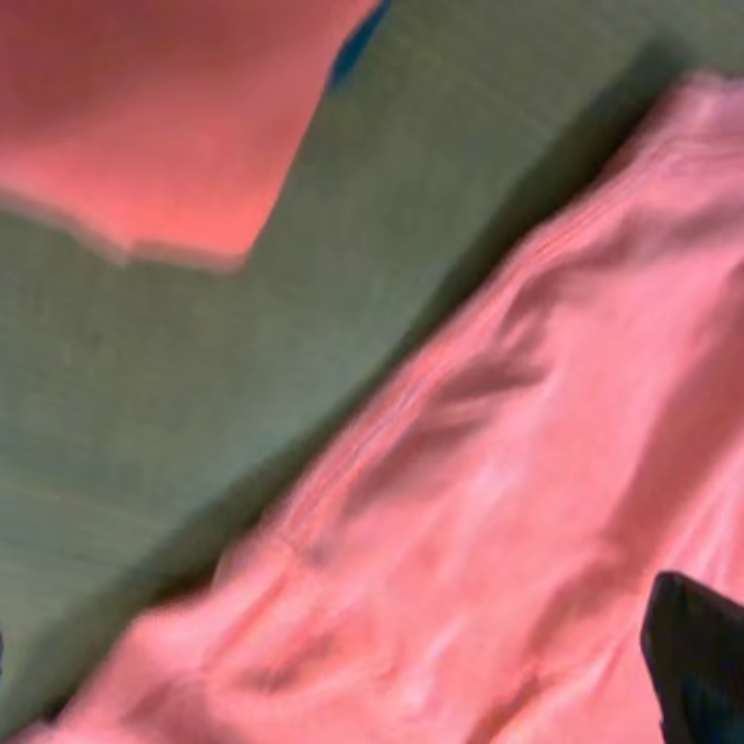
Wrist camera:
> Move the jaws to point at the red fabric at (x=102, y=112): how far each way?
left by 3.6 centimetres; up by 6.2 centimetres
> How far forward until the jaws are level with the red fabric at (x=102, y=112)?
4.6 centimetres
